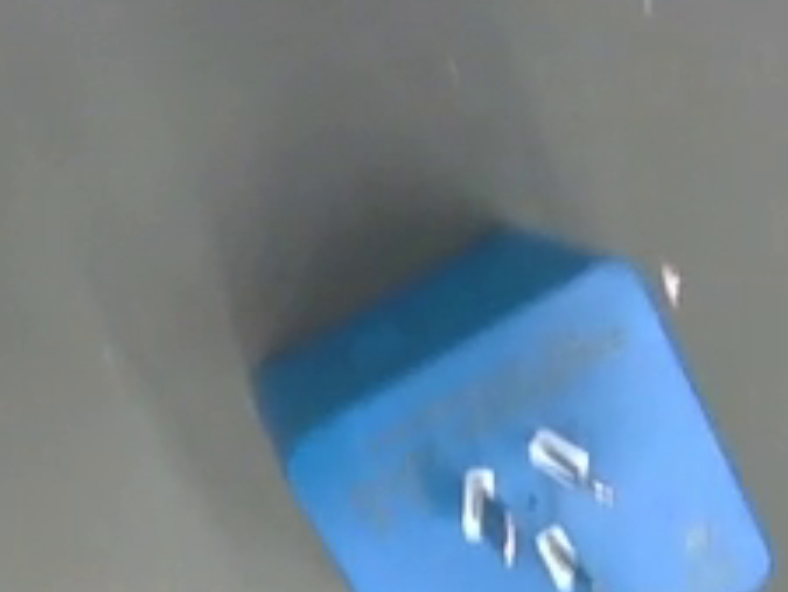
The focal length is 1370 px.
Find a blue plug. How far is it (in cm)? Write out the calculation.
Pixel: (499, 453)
Endpoints: (343, 573), (689, 380)
Size in pixels = √((689 - 343)² + (573 - 380)²) = 396 px
True size ≈ 5.9 cm
Depth = focal length × true size / size in pixels = 1370 × 5.9 / 396 = 20.4 cm
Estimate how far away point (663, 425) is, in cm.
20.4
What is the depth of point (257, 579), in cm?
26.6
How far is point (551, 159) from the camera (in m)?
0.25
